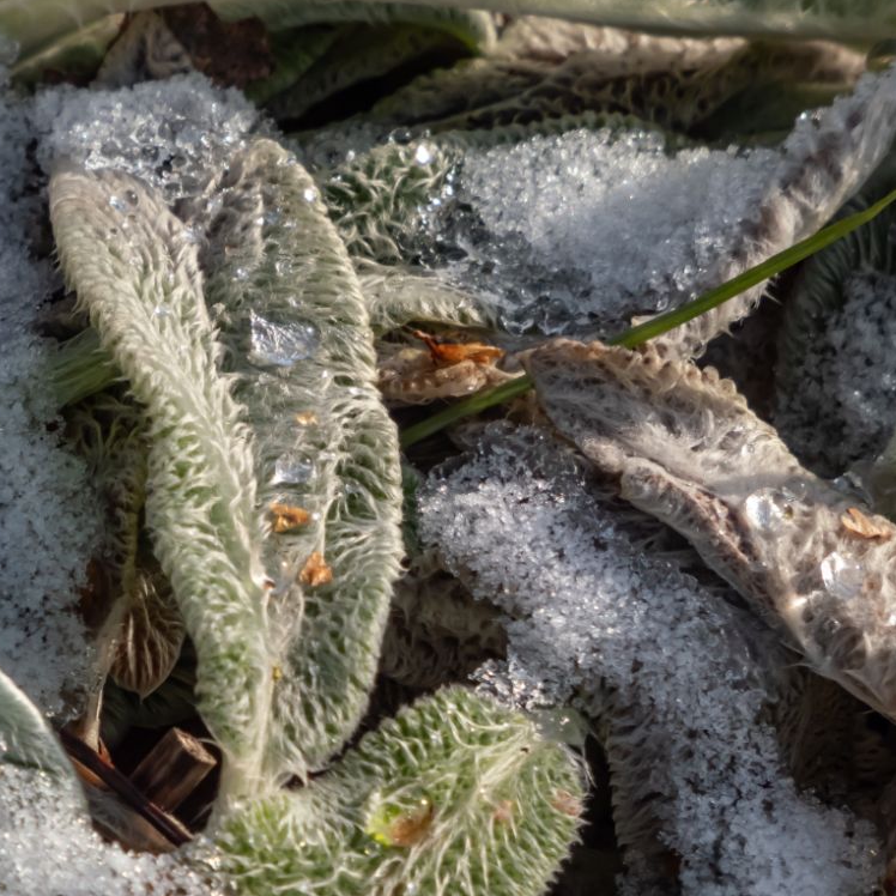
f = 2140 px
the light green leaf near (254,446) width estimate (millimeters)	20
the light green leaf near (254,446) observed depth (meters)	0.176
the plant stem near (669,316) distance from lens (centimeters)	19.0
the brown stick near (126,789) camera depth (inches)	7.0
